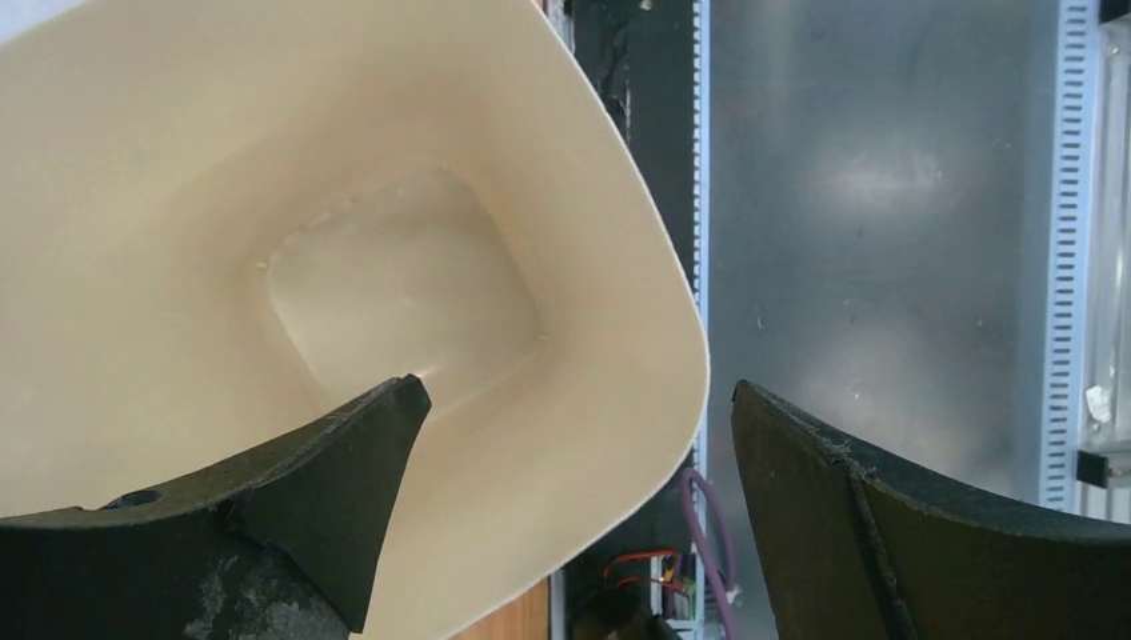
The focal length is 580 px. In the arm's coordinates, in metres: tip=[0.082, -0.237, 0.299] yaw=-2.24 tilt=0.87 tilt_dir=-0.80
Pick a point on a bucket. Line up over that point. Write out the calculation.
Bucket: at (327, 207)
Spot straight below the gripper: (512, 337)
Error right in the picture ≈ -0.132 m
Error up in the picture ≈ 0.092 m
Picture right, in the arm's axes = (cos(yaw), sin(yaw)) = (cos(-2.24), sin(-2.24)) = (-0.620, -0.784)
Picture up, in the arm's axes = (-sin(yaw), cos(yaw)) = (0.784, -0.620)
Move = error right × picture right + error up × picture up = -0.132 × (-0.620, -0.784) + 0.092 × (0.784, -0.620) = (0.154, 0.046) m
Target = tip + move = (0.082, -0.237) + (0.154, 0.046) = (0.236, -0.191) m
Distance to move = √(0.154² + 0.046²) = 0.161 m
Lined up to begin with (within 0.02 m)? 0.161 ≥ 0.02, so no
